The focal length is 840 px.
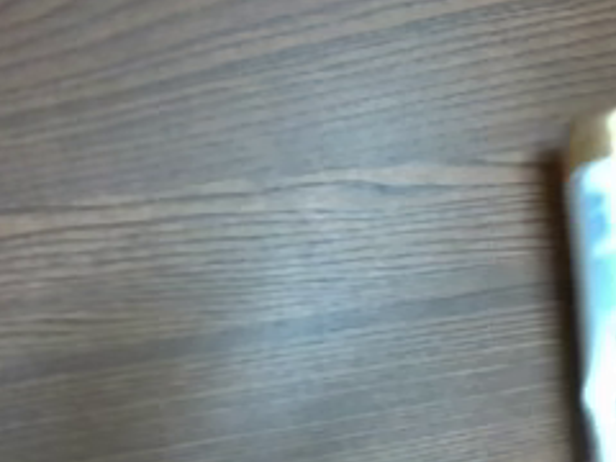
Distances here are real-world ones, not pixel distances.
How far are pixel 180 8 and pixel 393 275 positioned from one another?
0.174 m

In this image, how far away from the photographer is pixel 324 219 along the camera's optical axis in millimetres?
441

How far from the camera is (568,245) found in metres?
0.450

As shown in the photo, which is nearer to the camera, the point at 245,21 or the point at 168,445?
the point at 168,445

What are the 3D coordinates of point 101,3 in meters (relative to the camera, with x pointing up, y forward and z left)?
(0.113, 0.445, 0.099)

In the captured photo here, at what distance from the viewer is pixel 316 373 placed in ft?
1.412

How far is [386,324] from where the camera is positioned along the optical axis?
17.17 inches

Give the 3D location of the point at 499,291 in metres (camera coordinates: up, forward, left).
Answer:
(-0.033, 0.443, -0.104)

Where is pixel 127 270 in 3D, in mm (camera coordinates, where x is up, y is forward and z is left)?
(-19, 430, 84)

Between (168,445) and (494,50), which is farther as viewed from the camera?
(494,50)

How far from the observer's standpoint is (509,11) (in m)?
0.465

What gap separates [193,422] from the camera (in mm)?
423

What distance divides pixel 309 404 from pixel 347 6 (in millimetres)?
211

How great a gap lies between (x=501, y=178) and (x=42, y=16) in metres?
0.244

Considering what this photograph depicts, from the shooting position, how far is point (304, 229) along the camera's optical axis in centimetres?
43.9

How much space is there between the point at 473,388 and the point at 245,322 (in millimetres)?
123

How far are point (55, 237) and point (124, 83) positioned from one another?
82 mm

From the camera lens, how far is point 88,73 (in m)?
0.441

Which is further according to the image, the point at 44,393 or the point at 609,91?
the point at 609,91

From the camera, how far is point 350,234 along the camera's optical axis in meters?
0.440

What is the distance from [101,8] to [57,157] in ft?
0.256
